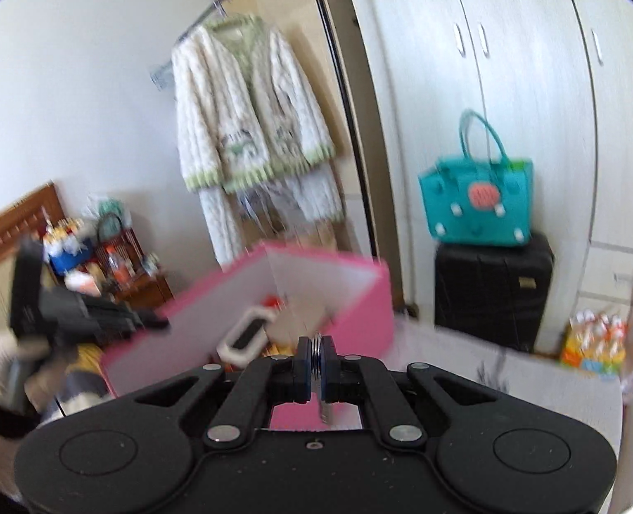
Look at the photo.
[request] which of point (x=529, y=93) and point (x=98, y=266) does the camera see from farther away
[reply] Point (x=98, y=266)
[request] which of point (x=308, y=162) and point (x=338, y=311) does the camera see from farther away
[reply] Point (x=308, y=162)
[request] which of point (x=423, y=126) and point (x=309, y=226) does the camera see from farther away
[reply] Point (x=309, y=226)
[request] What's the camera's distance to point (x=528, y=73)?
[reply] 0.574 m
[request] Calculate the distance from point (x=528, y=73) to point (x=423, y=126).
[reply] 0.390 m
